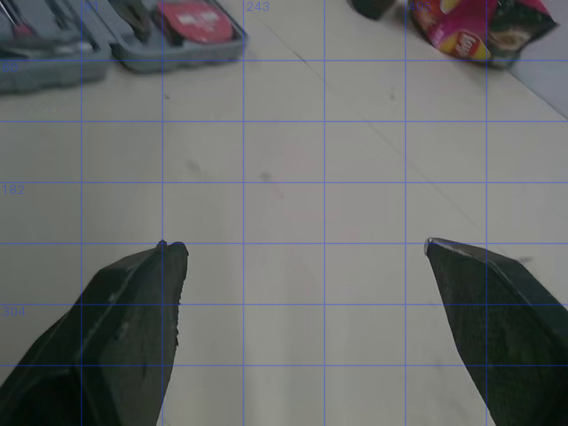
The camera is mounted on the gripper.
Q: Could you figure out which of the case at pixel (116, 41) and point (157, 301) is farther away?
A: The case at pixel (116, 41)
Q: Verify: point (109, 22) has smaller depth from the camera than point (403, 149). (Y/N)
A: Y
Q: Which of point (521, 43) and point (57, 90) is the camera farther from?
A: Point (521, 43)
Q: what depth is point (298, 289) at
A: 20.8 centimetres
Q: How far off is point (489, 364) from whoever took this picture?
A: 7.0 centimetres
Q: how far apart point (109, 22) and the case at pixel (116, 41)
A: 2.6 centimetres
